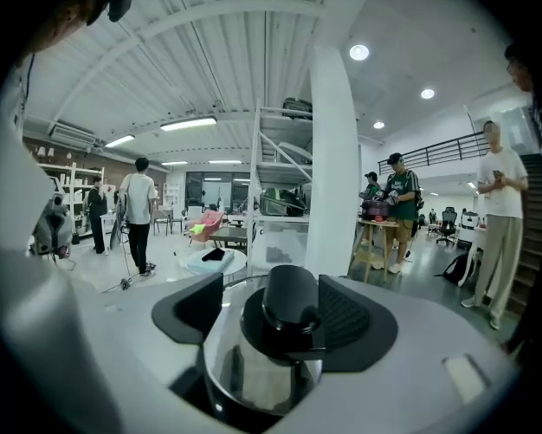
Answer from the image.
Q1. What is the distance between the camera and the point at (285,211)?
A1. approx. 1.04 m

Q2. how far away is the point at (203,255) from the camera in this shot
A2. approx. 0.96 m

Q3. please estimate depth for the point at (195,222)
A3. approx. 2.95 m

Q4. what's the real distance the point at (170,145) to the point at (285,211)
A4. approx. 4.83 m

Q5. Looking at this photo, is the point at (294,154) or the point at (177,246) farther from where the picture was taken?
A5. the point at (177,246)

Q6. The point at (168,274) is how far from the point at (294,154)?
A6. approx. 2.35 m

Q7. Identify the one closer to the camera: the point at (170,145) or the point at (168,274).
A7. the point at (168,274)

